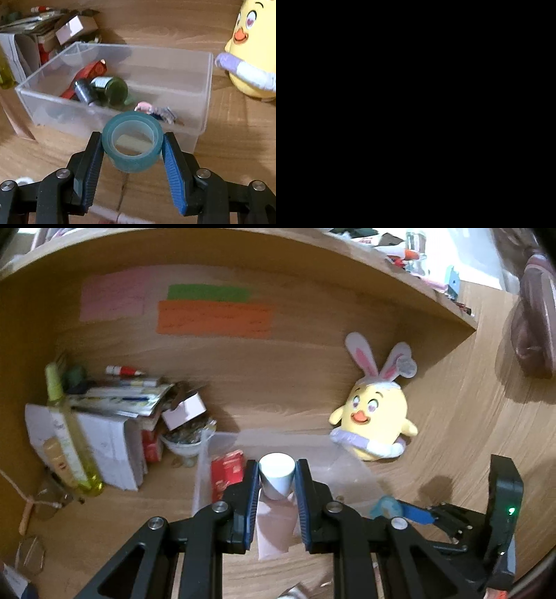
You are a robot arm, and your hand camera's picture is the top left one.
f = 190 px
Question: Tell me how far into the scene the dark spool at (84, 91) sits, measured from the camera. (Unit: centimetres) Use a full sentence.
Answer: The range from the camera to the dark spool at (84, 91) is 25.8 centimetres.

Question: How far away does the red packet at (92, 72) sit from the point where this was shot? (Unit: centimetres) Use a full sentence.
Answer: The z-distance from the camera to the red packet at (92, 72) is 31.4 centimetres.

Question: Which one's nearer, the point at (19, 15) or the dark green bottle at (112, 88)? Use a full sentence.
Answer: The nearer to the camera, of the point at (19, 15) and the dark green bottle at (112, 88), is the dark green bottle at (112, 88).

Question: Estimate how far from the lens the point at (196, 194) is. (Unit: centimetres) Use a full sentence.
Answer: From where the picture was taken, the point at (196, 194) is about 7.0 centimetres away.

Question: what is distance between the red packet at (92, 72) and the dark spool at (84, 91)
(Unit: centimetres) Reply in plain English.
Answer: Straight-line distance, the red packet at (92, 72) to the dark spool at (84, 91): 6.9 centimetres.

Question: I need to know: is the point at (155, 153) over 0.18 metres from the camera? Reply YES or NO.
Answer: NO

